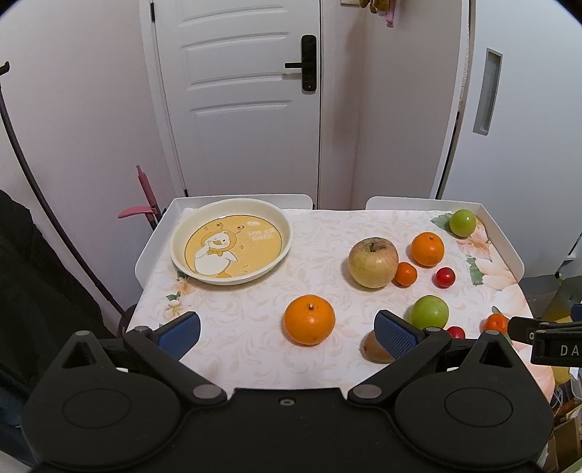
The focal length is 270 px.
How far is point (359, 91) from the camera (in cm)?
105.6
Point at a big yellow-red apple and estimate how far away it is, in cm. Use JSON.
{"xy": [373, 262], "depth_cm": 33.7}
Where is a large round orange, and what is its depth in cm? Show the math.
Pixel: (309, 320)
Edges: (297, 344), (320, 297)
Size in the image = √((320 − 297)² + (344 − 297)²) = 52 px
Physical size ≈ 6.0 cm
Depth = focal length × physical size / size in the image = 270 × 6.0 / 52 = 31.2 cm
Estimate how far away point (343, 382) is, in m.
0.277
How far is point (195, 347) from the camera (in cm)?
31.1
